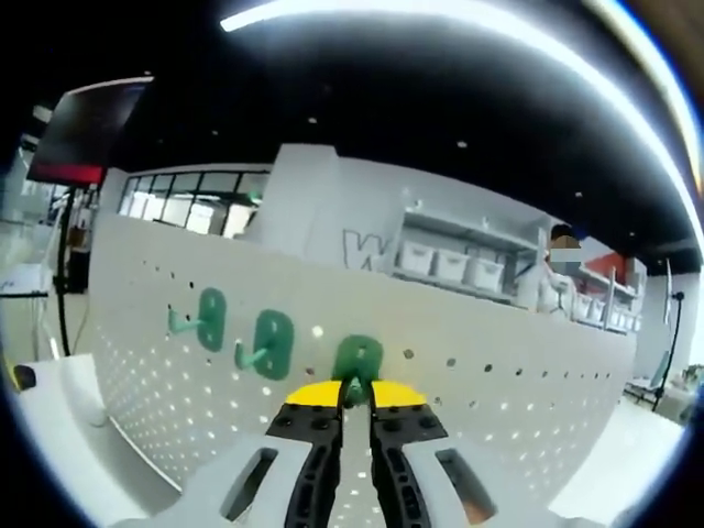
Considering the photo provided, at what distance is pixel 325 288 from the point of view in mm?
127

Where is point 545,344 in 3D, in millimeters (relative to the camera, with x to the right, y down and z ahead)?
(124, 48, 110)

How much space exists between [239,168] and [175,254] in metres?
4.214

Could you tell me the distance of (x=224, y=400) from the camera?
0.436ft

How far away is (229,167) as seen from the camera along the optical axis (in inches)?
136.68

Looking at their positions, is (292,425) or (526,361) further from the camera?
(526,361)

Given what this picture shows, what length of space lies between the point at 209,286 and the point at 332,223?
102.76 inches

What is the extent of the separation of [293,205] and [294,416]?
276.5 cm

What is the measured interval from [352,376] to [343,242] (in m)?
2.558

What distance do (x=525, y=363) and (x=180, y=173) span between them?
5.576 metres

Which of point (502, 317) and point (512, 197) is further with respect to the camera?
point (512, 197)

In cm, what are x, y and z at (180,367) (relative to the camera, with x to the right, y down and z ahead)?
(-14.3, 7.9, 13.9)

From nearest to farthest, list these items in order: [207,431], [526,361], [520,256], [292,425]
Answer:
1. [292,425]
2. [526,361]
3. [207,431]
4. [520,256]

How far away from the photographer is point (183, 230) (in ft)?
0.464

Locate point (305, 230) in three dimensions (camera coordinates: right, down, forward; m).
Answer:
(-0.573, -0.469, 2.566)

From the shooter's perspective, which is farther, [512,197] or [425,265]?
[512,197]

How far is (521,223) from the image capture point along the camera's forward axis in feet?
8.145

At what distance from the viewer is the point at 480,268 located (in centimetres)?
186.1

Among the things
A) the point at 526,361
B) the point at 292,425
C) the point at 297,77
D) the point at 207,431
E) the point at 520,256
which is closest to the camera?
the point at 292,425

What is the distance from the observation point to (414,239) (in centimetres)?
251.4

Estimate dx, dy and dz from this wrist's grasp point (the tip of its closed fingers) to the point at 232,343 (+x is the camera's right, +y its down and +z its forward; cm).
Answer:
(-9.2, -0.8, 0.5)

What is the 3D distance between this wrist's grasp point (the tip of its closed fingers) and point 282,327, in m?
0.059

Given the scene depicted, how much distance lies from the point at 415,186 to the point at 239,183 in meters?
2.868

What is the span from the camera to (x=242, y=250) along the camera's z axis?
13.4 centimetres

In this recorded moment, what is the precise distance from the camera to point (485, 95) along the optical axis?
134.0 centimetres

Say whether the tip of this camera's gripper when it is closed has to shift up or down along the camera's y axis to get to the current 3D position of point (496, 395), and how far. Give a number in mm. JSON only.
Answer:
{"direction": "down", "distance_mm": 23}

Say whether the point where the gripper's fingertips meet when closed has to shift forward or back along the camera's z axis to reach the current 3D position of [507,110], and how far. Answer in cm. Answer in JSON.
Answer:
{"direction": "forward", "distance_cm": 126.7}
